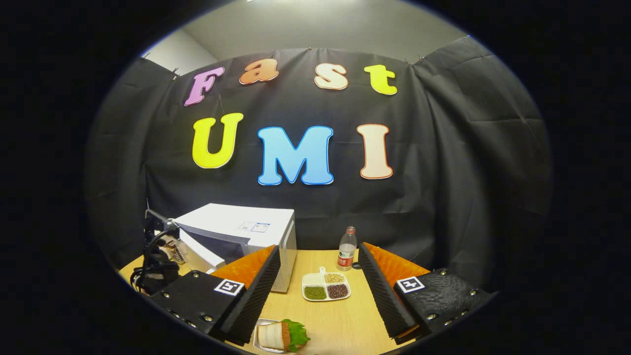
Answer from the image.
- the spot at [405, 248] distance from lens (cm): 65.7
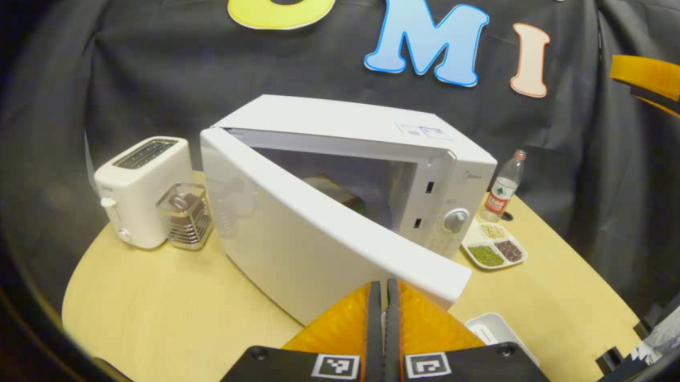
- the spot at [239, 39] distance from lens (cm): 51.9
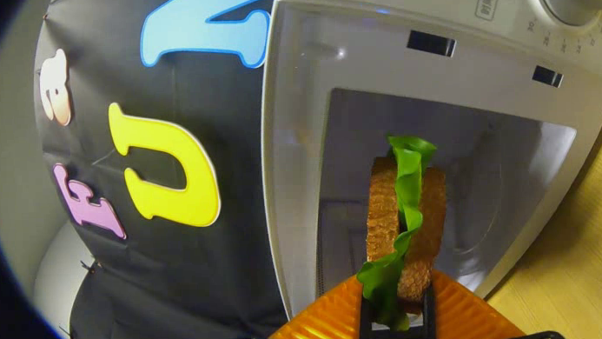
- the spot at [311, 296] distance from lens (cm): 21.9
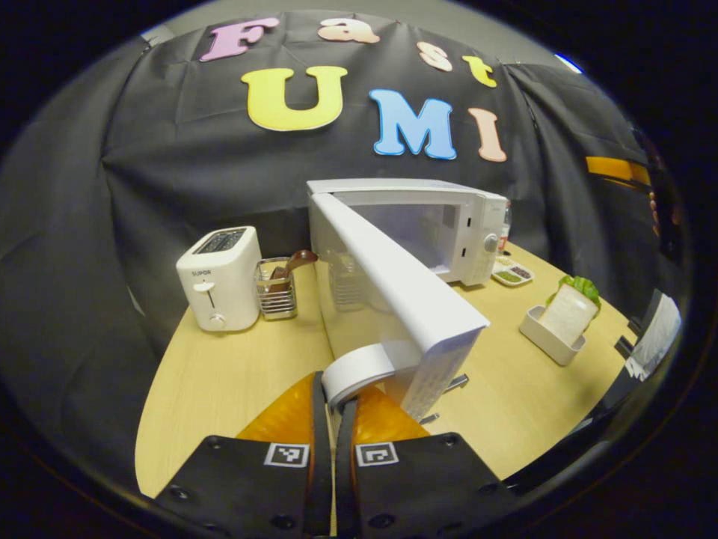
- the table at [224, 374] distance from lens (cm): 30.7
